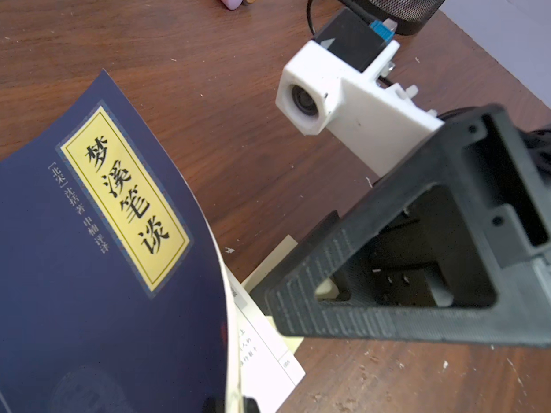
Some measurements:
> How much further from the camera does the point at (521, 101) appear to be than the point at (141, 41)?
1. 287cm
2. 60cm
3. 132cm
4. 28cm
4
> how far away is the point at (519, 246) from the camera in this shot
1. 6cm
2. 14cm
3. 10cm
3
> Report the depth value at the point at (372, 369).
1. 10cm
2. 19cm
2
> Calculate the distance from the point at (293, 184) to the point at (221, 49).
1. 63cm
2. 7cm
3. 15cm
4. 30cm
3
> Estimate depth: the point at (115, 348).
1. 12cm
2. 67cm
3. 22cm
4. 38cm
1
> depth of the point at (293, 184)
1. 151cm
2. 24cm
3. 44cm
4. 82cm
2
